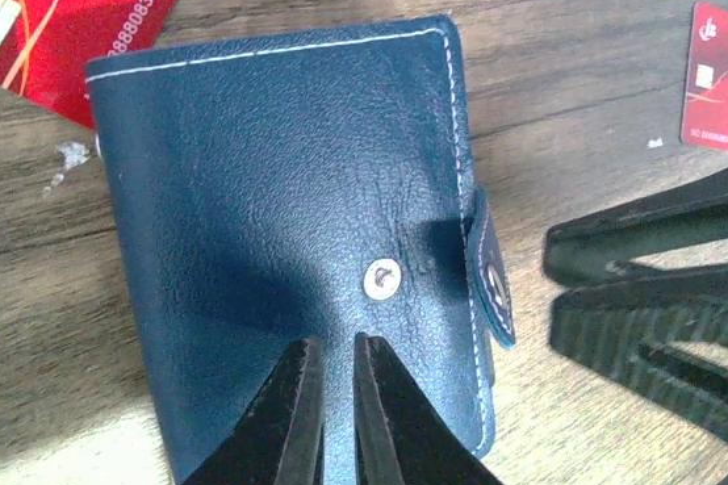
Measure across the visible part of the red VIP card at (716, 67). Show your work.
Actual size ≈ 5.5 cm
Endpoints: (716, 8), (716, 147)
Size in the image = 147 − 8 = 139 px
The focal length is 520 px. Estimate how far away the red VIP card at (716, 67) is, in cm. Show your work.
Distance = focal length × actual size / size in the image = 520 × 5.5 / 139 = 20.6 cm
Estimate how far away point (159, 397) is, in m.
0.10
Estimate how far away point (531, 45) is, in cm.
15.7
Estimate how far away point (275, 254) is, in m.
0.10
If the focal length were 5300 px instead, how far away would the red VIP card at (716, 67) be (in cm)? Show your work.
Distance = focal length × actual size / size in the image = 5300 × 5.5 / 139 = 209.7 cm
